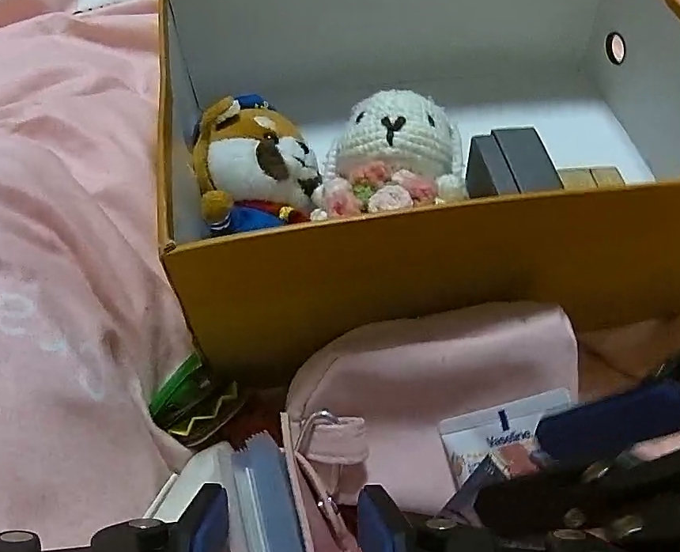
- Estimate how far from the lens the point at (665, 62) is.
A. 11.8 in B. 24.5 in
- A
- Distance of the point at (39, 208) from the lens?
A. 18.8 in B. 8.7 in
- B
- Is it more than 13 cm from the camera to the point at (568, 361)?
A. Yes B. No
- A
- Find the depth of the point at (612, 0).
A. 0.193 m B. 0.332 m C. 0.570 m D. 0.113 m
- B
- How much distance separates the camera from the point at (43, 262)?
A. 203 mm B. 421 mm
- A
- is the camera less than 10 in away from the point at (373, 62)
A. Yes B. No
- B
